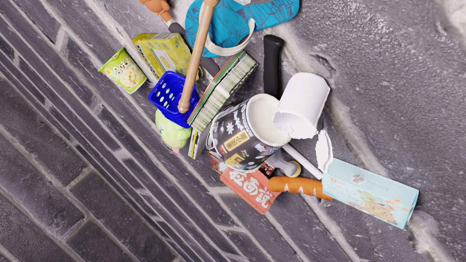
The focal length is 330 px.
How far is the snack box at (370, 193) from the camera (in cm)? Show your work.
Opposite edges: (323, 174), (413, 210)
True span across the line of sight: about 19.4 cm
Span in pixels = sqrt((413 - 323)^2 + (210 - 174)^2) = 97 px
Depth = focal length * true span / span in pixels = 330 * 19.4 / 97 = 66.0 cm
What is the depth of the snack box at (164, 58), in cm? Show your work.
Opposite edges: (139, 52), (191, 52)
True span across the line of sight: about 12.3 cm
Span in pixels = 191 - 139 = 52 px
Depth = focal length * true span / span in pixels = 330 * 12.3 / 52 = 78.1 cm
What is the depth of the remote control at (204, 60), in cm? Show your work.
Opposite edges: (170, 24), (217, 73)
True span across the line of sight: about 15.0 cm
Span in pixels = sqrt((217 - 170)^2 + (73 - 24)^2) = 68 px
Depth = focal length * true span / span in pixels = 330 * 15.0 / 68 = 72.8 cm
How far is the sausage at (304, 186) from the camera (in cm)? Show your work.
Opposite edges: (268, 188), (334, 198)
True span across the line of sight: about 15.8 cm
Span in pixels = sqrt((334 - 268)^2 + (198 - 188)^2) = 67 px
Depth = focal length * true span / span in pixels = 330 * 15.8 / 67 = 77.8 cm
